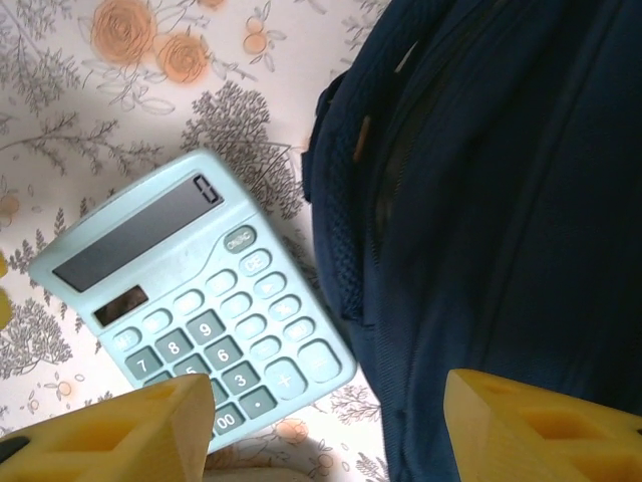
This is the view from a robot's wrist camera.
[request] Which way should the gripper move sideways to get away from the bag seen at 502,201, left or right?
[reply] Left.
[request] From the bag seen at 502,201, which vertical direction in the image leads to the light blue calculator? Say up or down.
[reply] Down.
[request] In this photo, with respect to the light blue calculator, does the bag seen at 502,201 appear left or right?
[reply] Right.
